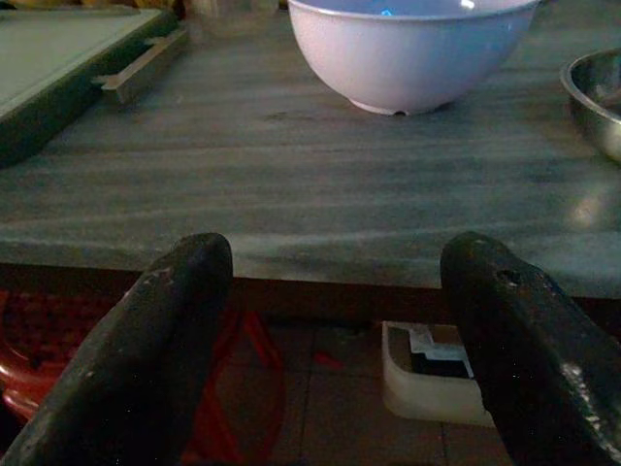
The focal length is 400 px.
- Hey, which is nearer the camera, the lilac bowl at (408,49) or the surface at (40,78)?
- The lilac bowl at (408,49).
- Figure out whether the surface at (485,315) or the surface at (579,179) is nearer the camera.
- The surface at (485,315).
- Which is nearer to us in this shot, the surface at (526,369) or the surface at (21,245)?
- The surface at (526,369).
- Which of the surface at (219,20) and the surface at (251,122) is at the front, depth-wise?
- The surface at (251,122).
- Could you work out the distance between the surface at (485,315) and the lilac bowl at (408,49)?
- 16.7 cm.
